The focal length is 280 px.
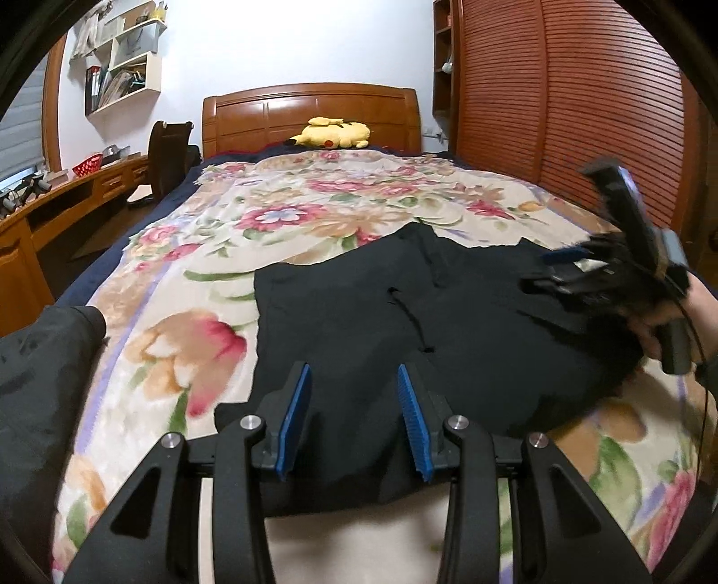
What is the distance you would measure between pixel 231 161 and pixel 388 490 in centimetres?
159.0

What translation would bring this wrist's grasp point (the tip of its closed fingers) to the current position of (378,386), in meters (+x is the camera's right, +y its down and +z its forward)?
(0.013, 0.017, 0.028)

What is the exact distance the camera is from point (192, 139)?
1.327 m

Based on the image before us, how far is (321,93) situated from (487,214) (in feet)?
4.730

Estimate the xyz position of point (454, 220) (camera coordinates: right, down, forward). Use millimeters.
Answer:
(214, -173, 565)

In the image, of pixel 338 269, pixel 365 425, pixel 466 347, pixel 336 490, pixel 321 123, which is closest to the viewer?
pixel 336 490

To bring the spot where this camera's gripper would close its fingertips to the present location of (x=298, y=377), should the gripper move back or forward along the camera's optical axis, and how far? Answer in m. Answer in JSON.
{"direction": "back", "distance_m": 0.027}

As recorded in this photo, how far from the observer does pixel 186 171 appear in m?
1.119

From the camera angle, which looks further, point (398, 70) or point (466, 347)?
point (398, 70)

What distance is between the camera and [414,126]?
160.6cm

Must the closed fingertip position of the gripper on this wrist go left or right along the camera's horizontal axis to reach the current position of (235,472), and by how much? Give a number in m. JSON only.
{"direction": "left", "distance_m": 0.029}

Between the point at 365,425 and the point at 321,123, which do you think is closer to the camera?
the point at 365,425

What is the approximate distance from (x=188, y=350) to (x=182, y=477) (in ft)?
0.741

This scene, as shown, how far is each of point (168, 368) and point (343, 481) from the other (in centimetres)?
21.0

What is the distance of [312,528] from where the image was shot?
0.122 metres

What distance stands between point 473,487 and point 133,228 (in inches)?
35.08

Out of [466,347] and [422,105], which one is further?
[422,105]

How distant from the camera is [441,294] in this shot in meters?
0.264

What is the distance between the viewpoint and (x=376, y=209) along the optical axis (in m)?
0.611

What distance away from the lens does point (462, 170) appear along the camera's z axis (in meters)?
1.094

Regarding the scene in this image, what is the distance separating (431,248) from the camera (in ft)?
1.124

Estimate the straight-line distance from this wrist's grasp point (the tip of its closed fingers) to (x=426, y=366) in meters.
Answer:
0.067

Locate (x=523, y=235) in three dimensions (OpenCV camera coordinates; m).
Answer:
(0.355, -0.137, 0.504)

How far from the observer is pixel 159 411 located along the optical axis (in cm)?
17.8

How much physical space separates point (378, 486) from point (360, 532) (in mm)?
52

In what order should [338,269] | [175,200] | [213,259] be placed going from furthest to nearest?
[175,200] → [213,259] → [338,269]

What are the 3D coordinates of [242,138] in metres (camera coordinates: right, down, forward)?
(-0.690, -0.970, 1.362)
